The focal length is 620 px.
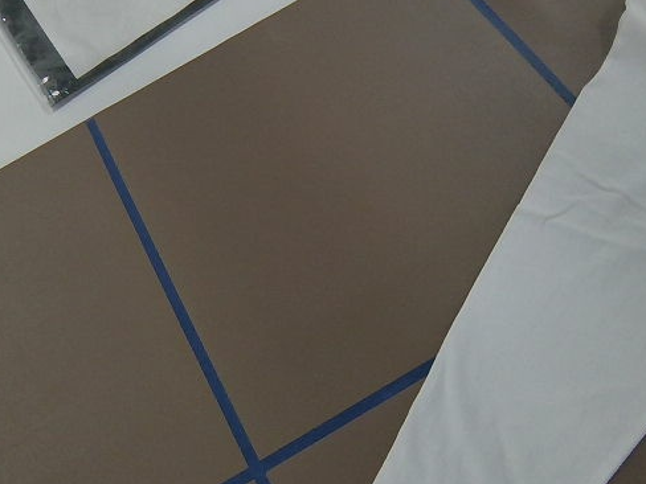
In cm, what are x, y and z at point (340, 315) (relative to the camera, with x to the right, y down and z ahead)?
(1.5, 6.3, 52.3)

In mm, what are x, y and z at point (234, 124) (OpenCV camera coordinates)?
(-88, -117, 614)

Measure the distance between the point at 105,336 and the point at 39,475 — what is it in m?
0.126

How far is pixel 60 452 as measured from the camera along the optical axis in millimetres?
511

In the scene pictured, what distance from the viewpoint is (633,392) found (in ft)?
1.534

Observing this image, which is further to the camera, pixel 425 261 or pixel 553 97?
pixel 553 97

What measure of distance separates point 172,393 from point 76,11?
59.4cm

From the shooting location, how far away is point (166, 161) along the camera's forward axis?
609mm

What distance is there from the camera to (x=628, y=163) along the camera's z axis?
537mm

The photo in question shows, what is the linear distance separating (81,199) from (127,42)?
0.301 metres

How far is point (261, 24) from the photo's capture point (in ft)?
2.160

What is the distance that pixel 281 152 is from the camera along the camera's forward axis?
595 mm

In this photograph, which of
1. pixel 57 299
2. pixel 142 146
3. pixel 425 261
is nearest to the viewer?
pixel 425 261

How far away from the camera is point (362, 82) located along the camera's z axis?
612 millimetres

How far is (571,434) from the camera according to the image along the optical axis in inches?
18.21

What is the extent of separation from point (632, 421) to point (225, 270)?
34.8 cm

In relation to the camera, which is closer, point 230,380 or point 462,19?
point 230,380

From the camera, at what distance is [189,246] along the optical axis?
56.9 cm

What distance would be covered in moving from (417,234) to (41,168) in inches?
15.30

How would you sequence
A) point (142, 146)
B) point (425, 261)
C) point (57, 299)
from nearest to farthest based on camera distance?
point (425, 261) < point (57, 299) < point (142, 146)

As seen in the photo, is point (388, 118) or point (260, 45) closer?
point (388, 118)

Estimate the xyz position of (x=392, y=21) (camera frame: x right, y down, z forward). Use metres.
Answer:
(0.070, -0.224, 0.634)

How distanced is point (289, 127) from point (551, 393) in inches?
13.17
